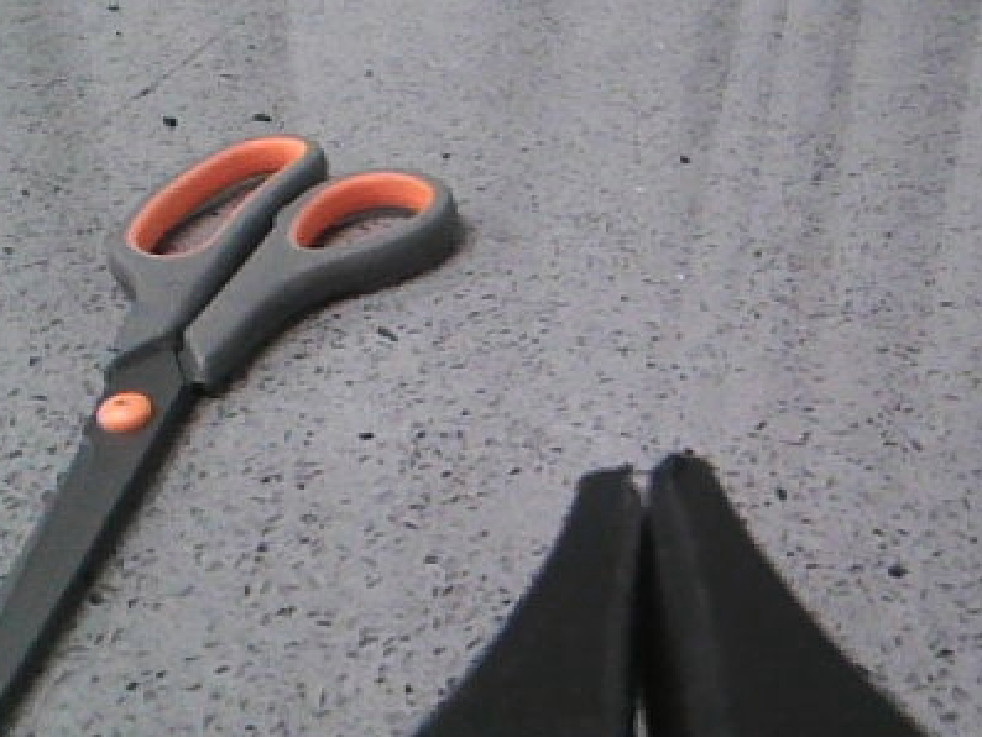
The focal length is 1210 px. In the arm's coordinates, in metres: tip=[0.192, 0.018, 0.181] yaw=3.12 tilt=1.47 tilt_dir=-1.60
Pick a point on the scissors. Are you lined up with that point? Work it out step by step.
Scissors: at (186, 377)
Where the gripper would land, going straight down: below the picture
Gap right in the picture ≈ -0.096 m
Gap up in the picture ≈ 0.125 m
Picture right, in the arm's axes = (cos(yaw), sin(yaw)) = (cos(3.12), sin(3.12)) = (-1.000, 0.022)
Picture up, in the arm's axes = (-sin(yaw), cos(yaw)) = (-0.022, -1.000)
Move = gap right × picture right + gap up × picture up = -0.096 × (-1.000, 0.022) + 0.125 × (-0.022, -1.000) = (0.093, -0.127) m
Target = tip + move = (0.192, 0.018) + (0.093, -0.127) = (0.285, -0.109) m
Length of the move = √(0.093² + (-0.127)²) = 0.157 m
Lined up (within 0.02 m)? 0.157 ≥ 0.02, so no
